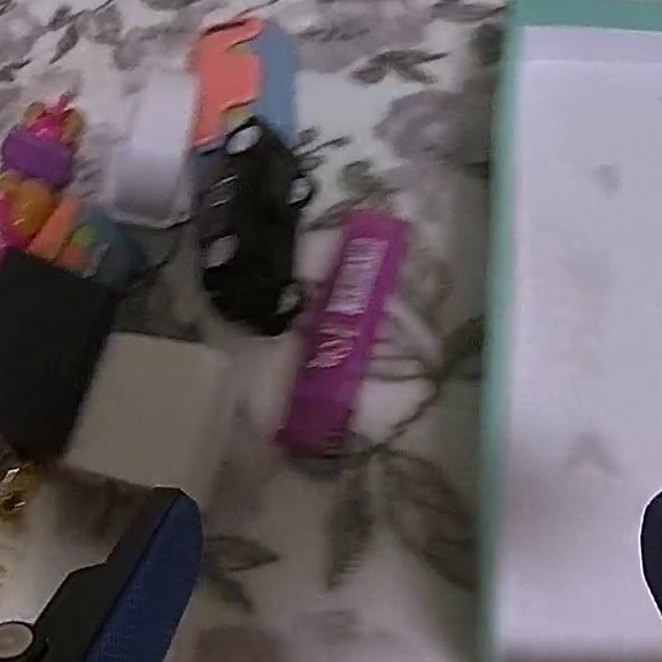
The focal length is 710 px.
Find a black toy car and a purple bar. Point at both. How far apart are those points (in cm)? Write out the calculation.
Black toy car: at (254, 233), depth ≈ 20.3 cm
Purple bar: at (349, 315), depth ≈ 20.3 cm
Difference across the image ≈ 3.7 cm
Depth difference = 20.3 - 20.3 = 0.0 cm
Distance = √(difference across the image² + depth difference²) = √(3.7² + 0.0²) = 3.7 cm
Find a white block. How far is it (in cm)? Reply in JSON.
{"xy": [153, 415], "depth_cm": 17.6}
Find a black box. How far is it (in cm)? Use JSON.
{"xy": [29, 358], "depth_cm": 17.3}
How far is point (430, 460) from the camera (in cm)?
19.0
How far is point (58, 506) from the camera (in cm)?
19.2
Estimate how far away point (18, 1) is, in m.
0.344
